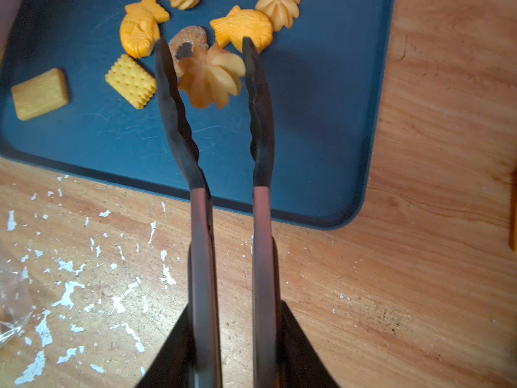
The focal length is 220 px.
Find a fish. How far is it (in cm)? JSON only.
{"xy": [248, 23], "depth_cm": 20.6}
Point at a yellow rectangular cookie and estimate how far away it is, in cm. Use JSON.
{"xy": [134, 84], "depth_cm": 21.6}
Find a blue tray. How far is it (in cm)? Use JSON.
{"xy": [102, 140], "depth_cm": 22.4}
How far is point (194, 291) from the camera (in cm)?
7.5
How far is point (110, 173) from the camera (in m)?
0.222
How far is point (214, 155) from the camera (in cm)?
21.6
